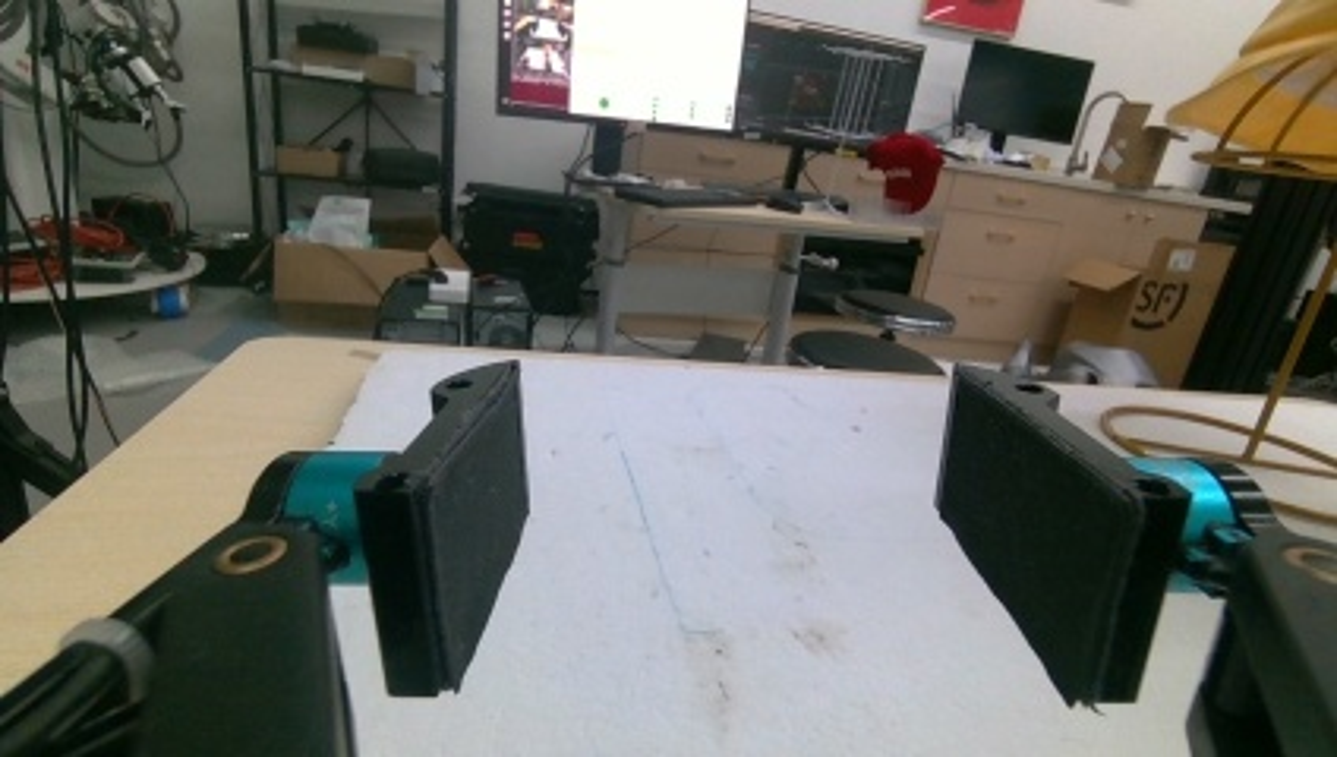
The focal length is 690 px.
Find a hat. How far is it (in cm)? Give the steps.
Location: (903, 152)
Edges: (868, 150), (936, 184)
Apparent size = sqrt((936 - 868)**2 + (184 - 150)**2) = 76 px
True size ~ 20.2 cm
Distance from the camera = focal length * true size / apparent size = 690 * 20.2 / 76 = 183.4 cm
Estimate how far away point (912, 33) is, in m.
3.165
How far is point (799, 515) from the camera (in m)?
0.299
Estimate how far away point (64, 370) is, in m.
1.785
